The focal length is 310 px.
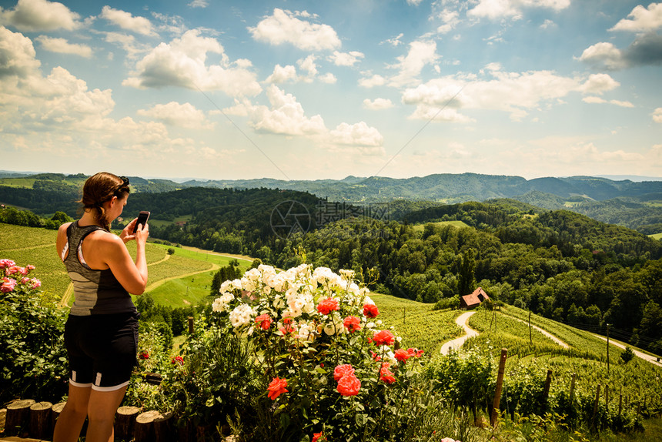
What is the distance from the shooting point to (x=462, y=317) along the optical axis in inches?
1610

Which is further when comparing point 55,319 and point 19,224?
point 19,224

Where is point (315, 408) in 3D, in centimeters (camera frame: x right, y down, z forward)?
(-11, 128, 214)

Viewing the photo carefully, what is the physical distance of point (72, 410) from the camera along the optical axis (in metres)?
2.19

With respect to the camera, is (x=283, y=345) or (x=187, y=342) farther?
(x=187, y=342)

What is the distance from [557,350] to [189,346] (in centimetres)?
3100

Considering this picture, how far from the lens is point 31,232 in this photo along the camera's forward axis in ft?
147

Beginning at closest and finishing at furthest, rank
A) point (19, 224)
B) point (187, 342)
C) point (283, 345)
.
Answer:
point (283, 345)
point (187, 342)
point (19, 224)

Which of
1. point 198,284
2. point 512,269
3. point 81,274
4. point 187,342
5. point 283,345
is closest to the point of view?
point 81,274

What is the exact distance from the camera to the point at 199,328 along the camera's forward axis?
3.39 meters

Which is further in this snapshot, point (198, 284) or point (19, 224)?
point (198, 284)

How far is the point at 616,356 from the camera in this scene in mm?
33125

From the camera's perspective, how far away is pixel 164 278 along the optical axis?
188 ft

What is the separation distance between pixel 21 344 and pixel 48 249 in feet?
170

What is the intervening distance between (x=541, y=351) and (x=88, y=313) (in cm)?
3000

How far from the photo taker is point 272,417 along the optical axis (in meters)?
2.22

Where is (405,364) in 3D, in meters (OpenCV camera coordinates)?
(0.59, 1.13, 2.46)

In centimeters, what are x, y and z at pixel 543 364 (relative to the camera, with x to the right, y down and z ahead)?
(1143, 771, 1680)

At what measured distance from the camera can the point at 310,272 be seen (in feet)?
9.39

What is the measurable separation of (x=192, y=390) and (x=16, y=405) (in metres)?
1.86

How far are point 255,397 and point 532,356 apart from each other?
2694cm

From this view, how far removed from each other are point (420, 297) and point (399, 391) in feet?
243

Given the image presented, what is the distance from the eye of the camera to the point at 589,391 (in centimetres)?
991
